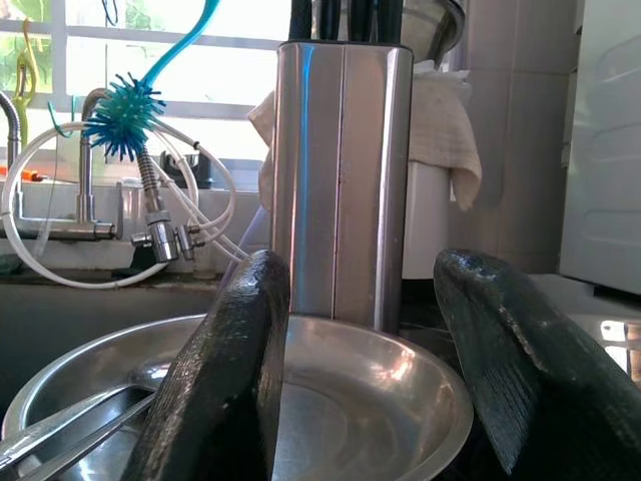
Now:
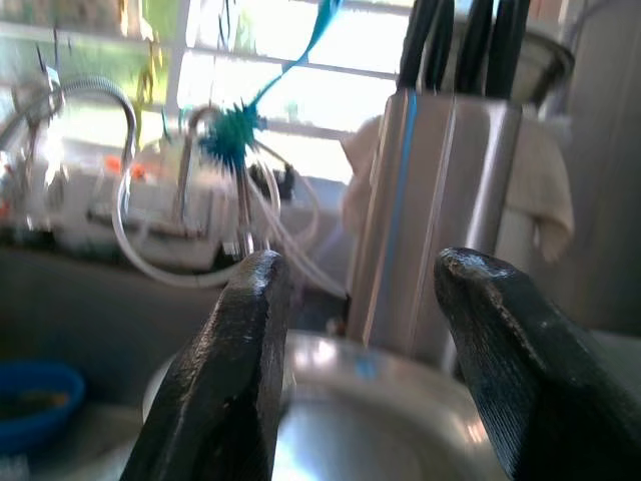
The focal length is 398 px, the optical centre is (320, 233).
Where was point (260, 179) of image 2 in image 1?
[173, 167]
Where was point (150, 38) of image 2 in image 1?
[22, 21]
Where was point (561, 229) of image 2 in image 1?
[472, 179]
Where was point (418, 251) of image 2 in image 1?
[328, 208]
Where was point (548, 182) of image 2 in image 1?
[454, 134]
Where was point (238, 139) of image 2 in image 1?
[133, 121]
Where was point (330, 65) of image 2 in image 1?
[231, 37]
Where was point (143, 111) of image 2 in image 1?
[28, 107]
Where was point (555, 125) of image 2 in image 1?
[452, 77]
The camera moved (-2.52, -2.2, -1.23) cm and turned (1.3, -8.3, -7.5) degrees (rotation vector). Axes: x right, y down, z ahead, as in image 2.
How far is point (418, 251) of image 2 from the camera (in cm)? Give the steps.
Match in image 1: (328, 208)
Lens distortion: small
With the camera's turn undone = (328, 208) rotated by (-1.3, 8.3, 7.5) degrees = (389, 222)
Shift in x = 389 - 418 = -29 px
Pixels from centre = 389 - 320 = 69 px
Depth = (focal length × move right - pixels from centre × move ahead) / shift = (398 × (-2.52) - 69 × (-1.23)) / (-29) = (-1002.96 - (-84.87)) / (-29) = -918.09 / (-29) = 31.7 cm
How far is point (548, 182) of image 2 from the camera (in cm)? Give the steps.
Match in image 1: (454, 134)
Lens distortion: small
With the camera's turn undone = (454, 134) rotated by (-1.3, 8.3, 7.5) degrees = (533, 161)
Shift in y = 161 - 182 = -21 px
Pixels from centre = 161 - 233 = -72 px
Depth = (focal length × move down - pixels from centre × move ahead) / shift = (398 × (-2.2) - (-72) × (-1.23)) / (-21) = (-875.6 - 88.56) / (-21) = -964.16 / (-21) = 45.9 cm
